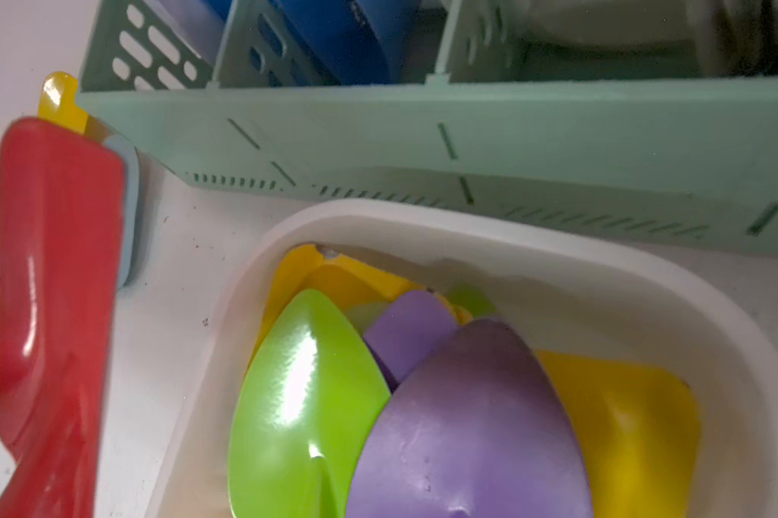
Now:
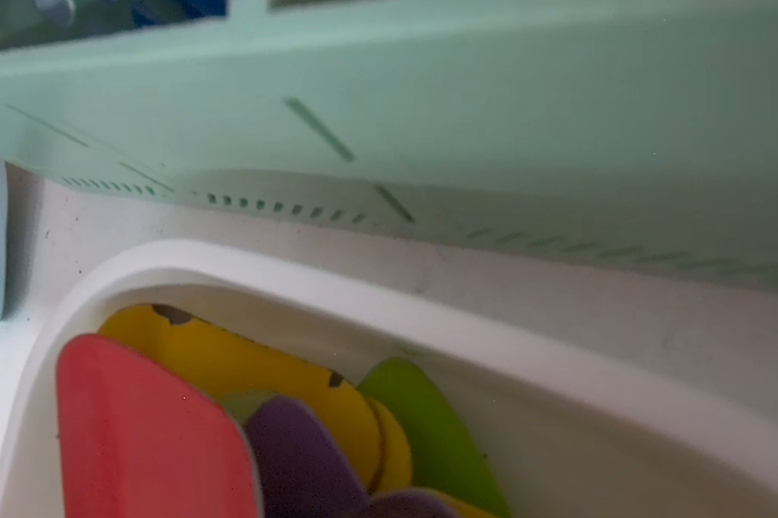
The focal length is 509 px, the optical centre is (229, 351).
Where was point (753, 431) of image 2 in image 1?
[651, 261]
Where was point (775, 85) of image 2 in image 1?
[654, 125]
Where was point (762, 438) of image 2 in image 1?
[654, 264]
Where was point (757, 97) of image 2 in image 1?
[649, 130]
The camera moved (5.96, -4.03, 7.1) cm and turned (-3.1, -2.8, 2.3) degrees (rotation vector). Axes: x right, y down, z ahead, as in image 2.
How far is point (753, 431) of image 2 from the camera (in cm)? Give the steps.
Same point in image 1: (651, 261)
Lens distortion: small
Without the rotation = (651, 261) rotated by (3.1, 2.8, -2.3) degrees = (696, 209)
Disparity in y = 209 - 431 = -222 px
Pixels from centre = 209 - 351 = -142 px
Depth = (focal length * move down - pixels from centre * move ahead) / disparity = (509 * (-4.03) - (-142) * 7.1) / (-222) = (-2051.27 - (-1008.2)) / (-222) = -1043.07 / (-222) = 4.7 cm
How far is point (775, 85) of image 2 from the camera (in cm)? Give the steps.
Same point in image 1: (654, 125)
Lens distortion: small, but non-square pixels can throw off triangulation
Depth by eye: about 4.5 cm
